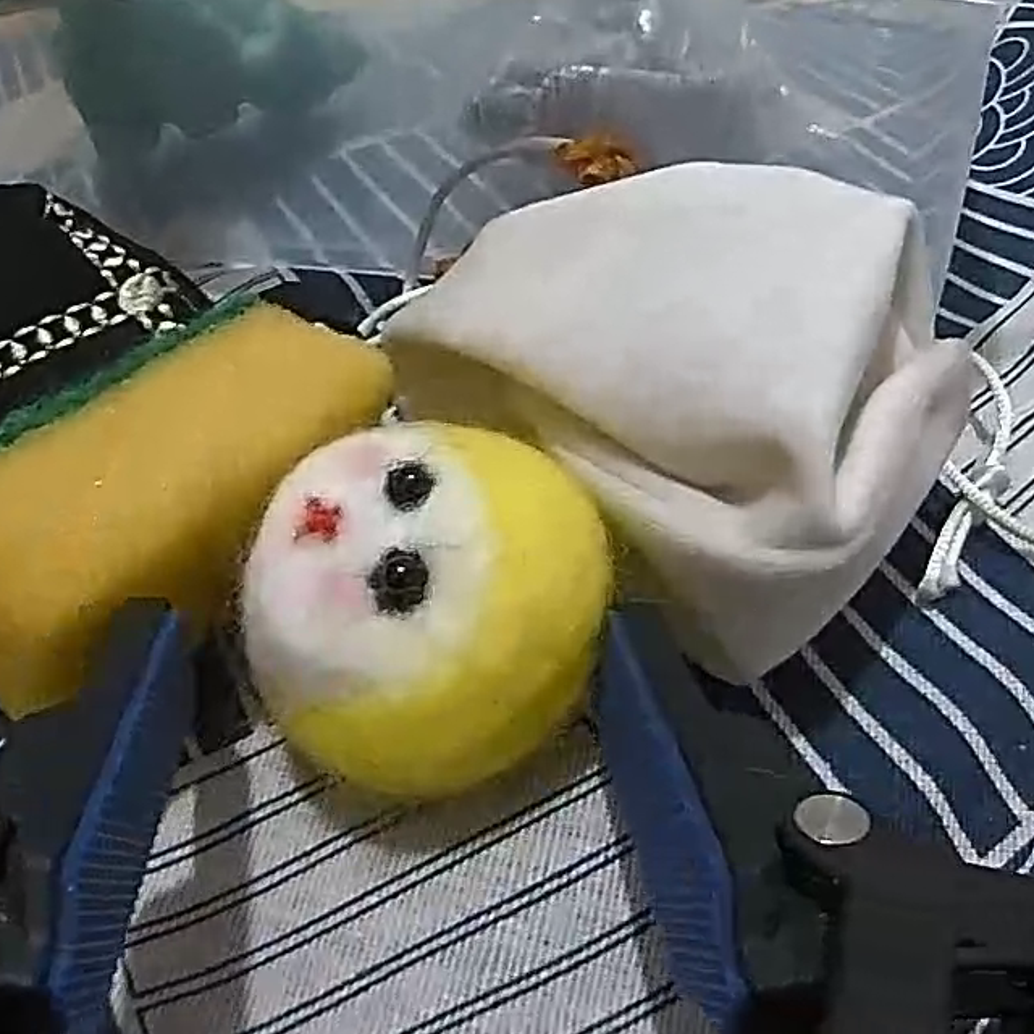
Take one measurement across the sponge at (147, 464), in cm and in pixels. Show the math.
Physical size ≈ 3.2 cm
Opposite edges: (108, 390), (218, 598)
Size in the image = √((218 − 108)² + (598 − 390)²) = 235 px
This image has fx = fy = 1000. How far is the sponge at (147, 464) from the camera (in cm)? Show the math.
Depth = focal length × physical size / size in the image = 1000 × 3.2 / 235 = 13.6 cm
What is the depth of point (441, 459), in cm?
11.9
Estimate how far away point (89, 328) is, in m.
0.169
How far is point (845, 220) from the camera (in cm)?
12.5
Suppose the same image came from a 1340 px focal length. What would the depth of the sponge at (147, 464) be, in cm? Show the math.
Depth = focal length × physical size / size in the image = 1340 × 3.2 / 235 = 18.2 cm
